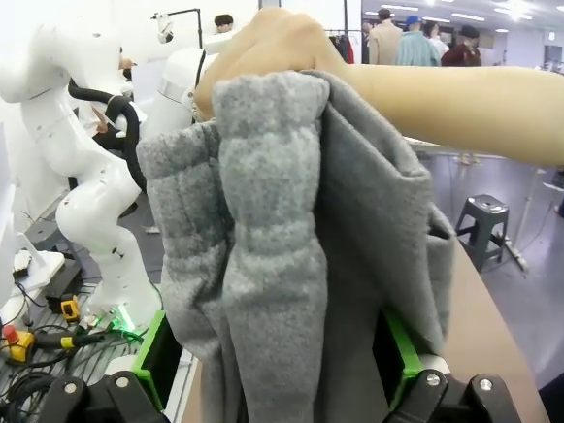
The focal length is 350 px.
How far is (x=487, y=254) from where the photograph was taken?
2126 mm

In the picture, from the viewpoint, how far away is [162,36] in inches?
87.06

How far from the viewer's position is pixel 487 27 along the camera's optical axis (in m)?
4.985

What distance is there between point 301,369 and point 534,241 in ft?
9.963

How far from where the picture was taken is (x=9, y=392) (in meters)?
0.551

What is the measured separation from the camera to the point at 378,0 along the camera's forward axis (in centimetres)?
503.4

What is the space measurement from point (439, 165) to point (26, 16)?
14.954 ft

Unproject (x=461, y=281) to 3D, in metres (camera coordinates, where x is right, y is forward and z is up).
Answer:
(0.405, 0.713, -0.156)

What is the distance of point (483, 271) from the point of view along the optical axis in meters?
2.093

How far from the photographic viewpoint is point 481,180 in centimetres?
344.1

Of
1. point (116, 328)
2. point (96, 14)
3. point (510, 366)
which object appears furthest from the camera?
point (96, 14)

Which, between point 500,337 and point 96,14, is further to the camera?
point 96,14

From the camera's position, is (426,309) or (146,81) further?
(146,81)

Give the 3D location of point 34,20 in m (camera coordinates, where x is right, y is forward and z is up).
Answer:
(-2.162, 2.208, 1.694)

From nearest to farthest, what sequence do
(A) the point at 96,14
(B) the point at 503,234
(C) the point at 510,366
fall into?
(C) the point at 510,366
(B) the point at 503,234
(A) the point at 96,14

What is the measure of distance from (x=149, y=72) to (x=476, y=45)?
3.368 meters

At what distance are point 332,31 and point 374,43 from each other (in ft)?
2.032

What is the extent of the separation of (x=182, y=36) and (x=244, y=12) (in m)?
1.432

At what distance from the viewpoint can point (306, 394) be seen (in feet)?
0.326

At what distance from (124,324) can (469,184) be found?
356.0 centimetres

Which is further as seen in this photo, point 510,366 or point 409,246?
point 510,366

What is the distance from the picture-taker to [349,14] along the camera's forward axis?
161.29 inches

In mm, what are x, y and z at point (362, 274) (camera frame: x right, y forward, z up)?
(30, 127, -23)
